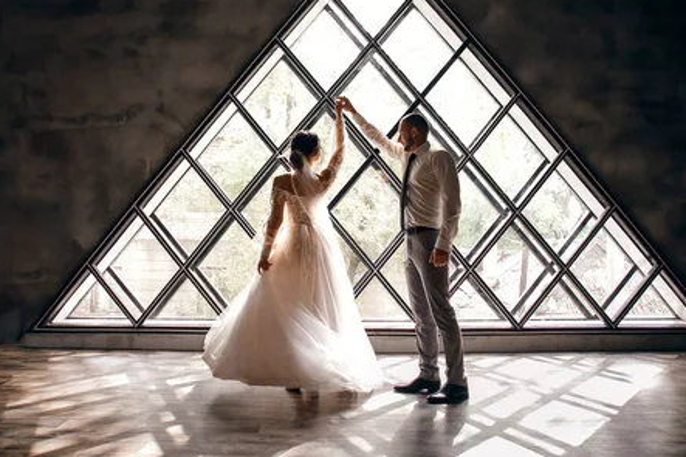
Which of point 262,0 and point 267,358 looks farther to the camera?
point 262,0

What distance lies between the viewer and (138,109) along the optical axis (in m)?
4.29

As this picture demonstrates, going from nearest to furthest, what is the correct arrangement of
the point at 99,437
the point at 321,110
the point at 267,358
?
the point at 99,437
the point at 267,358
the point at 321,110

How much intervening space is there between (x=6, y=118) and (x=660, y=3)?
4776mm

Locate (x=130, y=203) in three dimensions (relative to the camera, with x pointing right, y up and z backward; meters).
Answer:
(-1.50, 0.18, -4.25)

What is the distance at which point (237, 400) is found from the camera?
316 centimetres

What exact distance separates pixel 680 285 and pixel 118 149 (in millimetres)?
4117

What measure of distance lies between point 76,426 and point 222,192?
190 cm

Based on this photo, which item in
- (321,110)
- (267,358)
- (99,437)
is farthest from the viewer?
(321,110)

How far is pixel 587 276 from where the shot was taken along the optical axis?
14.2ft

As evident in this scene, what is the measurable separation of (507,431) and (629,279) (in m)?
2.21

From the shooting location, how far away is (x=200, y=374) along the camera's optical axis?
3.65 m

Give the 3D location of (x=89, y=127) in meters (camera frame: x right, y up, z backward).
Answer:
(-1.82, 0.72, -4.30)

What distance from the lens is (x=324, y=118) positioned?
4271mm

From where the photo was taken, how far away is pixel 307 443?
257 centimetres

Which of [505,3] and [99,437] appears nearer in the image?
[99,437]

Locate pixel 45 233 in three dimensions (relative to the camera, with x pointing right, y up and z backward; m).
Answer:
(-2.11, -0.03, -4.29)

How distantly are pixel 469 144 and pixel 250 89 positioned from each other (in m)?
1.64

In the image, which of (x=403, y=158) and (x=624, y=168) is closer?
(x=403, y=158)

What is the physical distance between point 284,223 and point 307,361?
83cm

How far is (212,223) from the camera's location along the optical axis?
14.0 feet

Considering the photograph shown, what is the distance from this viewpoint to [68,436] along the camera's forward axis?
2624 mm

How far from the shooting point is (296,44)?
441 centimetres
